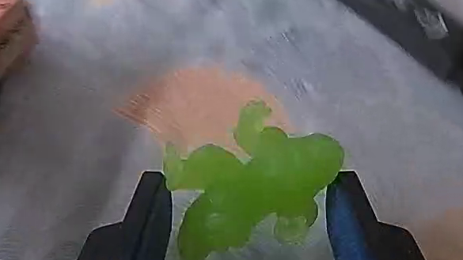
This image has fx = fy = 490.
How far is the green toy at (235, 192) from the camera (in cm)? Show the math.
Actual span ~ 4.2 cm
Edges: (181, 222), (333, 140)
Apparent span = sqrt((333 - 181)**2 + (222 - 140)**2) = 173 px
Distance = focal length * actual span / apparent span = 490 * 4.2 / 173 = 11.9 cm
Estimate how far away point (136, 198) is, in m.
0.104
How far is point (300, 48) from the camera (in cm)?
18.2
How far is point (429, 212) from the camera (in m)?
0.137
